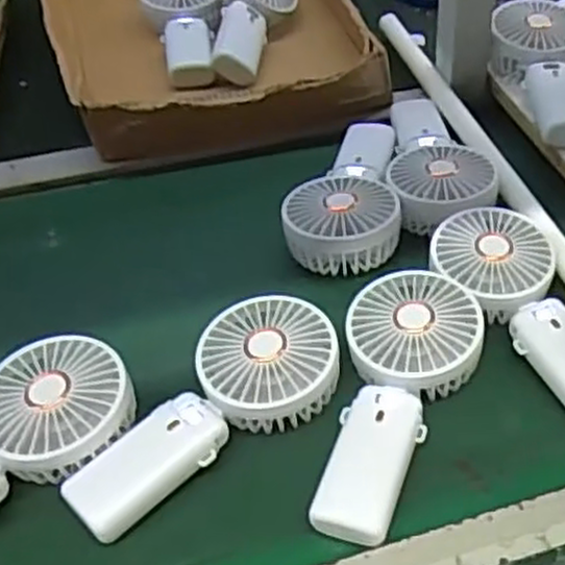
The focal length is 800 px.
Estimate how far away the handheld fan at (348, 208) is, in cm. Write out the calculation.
Opposite edges: (356, 123), (356, 275)
Actual span ≈ 12.3 cm
Span in pixels = 275 - 123 = 152 px
Depth = focal length * actual span / span in pixels = 800 * 12.3 / 152 = 64.7 cm
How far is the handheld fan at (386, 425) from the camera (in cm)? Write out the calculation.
Opposite edges: (429, 271), (361, 545)
Actual span ≈ 17.6 cm
Span in pixels = sqrt((429 - 361)^2 + (545 - 271)^2) = 282 px
Depth = focal length * actual span / span in pixels = 800 * 17.6 / 282 = 49.9 cm
